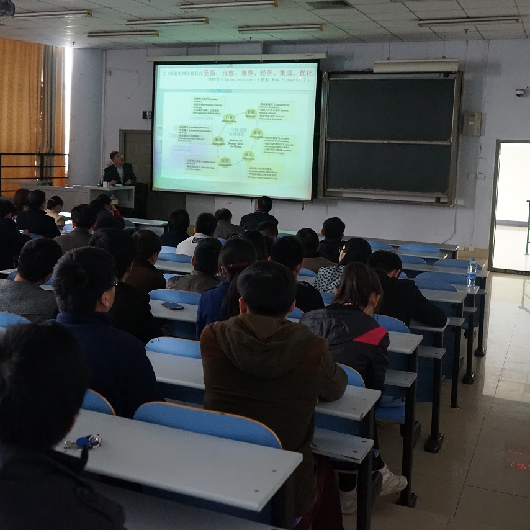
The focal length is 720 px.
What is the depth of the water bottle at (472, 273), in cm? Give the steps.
Opposite edges: (474, 258), (468, 286)
Actual size ≈ 23.6 cm
Apparent size = √((474 - 468)² + (286 - 258)²) = 29 px
Distance from the camera = focal length × actual size / apparent size = 720 × 23.6 / 29 = 585.9 cm
